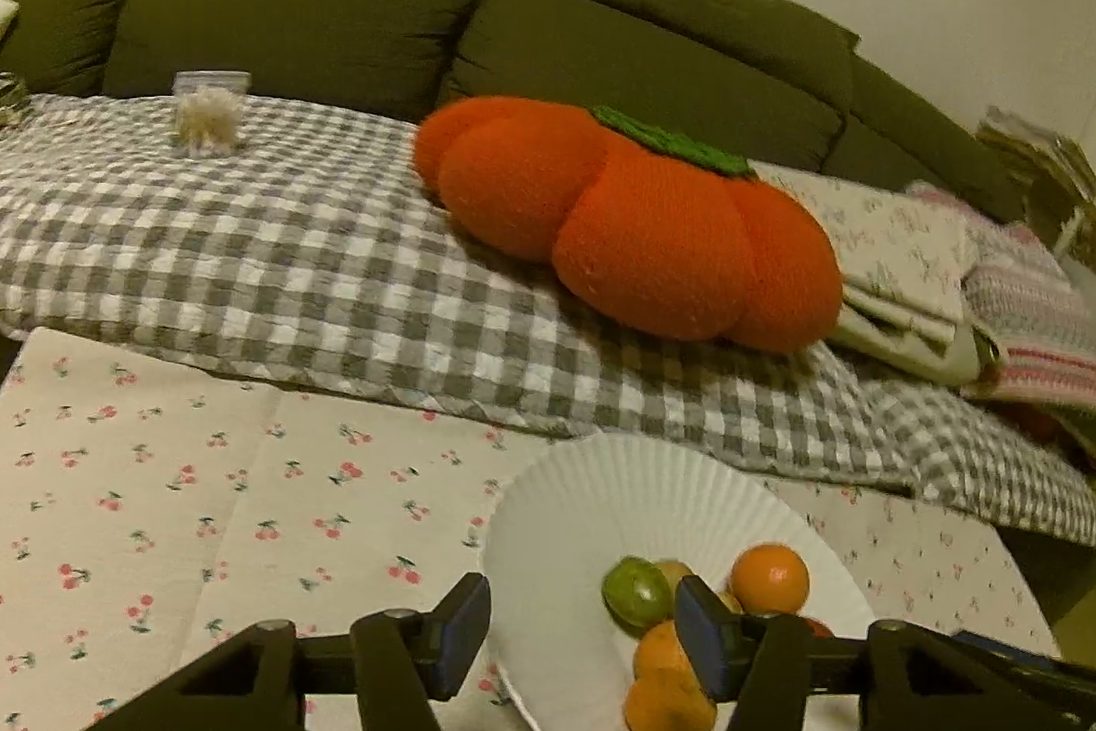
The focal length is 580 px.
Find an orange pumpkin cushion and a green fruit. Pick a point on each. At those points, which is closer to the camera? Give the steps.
Orange pumpkin cushion: pixel (684, 251), depth ≈ 32.7 cm
Green fruit: pixel (636, 593), depth ≈ 24.2 cm
Compare the depths: 24.2 < 32.7
Answer: green fruit
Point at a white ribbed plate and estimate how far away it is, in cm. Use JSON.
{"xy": [606, 498], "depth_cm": 28.5}
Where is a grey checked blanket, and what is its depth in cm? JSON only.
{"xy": [302, 258], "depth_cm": 30.5}
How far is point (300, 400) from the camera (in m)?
0.298
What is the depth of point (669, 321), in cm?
35.0
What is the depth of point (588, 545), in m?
0.268
